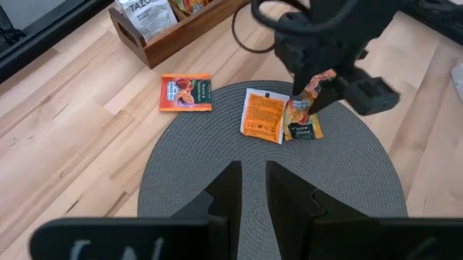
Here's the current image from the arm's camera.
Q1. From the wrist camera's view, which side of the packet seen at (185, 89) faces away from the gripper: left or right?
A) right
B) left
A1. B)

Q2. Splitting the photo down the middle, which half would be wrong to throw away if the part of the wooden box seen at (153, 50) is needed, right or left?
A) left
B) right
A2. A)

